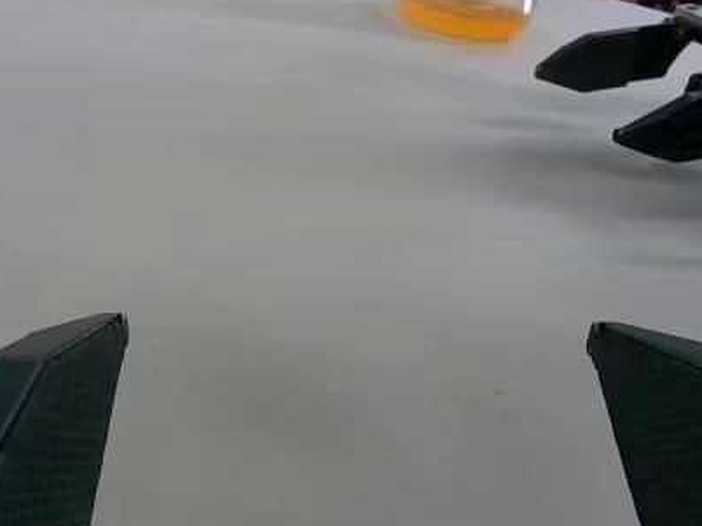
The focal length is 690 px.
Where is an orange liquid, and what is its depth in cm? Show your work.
Position in the image: (461, 16)
Edges: (398, 2), (521, 29)
Apparent size = √((521 − 398)² + (29 − 2)²) = 126 px
True size ≈ 8.8 cm
Distance = focal length × true size / apparent size = 690 × 8.8 / 126 = 48.2 cm
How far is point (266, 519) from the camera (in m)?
0.130
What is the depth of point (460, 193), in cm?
26.4
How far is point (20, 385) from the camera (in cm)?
7.1
